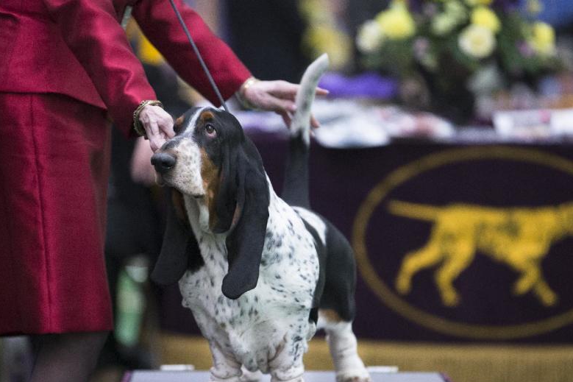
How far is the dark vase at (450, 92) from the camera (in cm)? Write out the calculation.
Edges: (418, 66), (473, 119)
Actual size ≈ 28.4 cm
Size in pixels = √((473 − 418)² + (119 − 66)²) = 76 px
Focal length ≈ 1950 px
Depth = focal length × actual size / size in pixels = 1950 × 28.4 / 76 = 728.7 cm
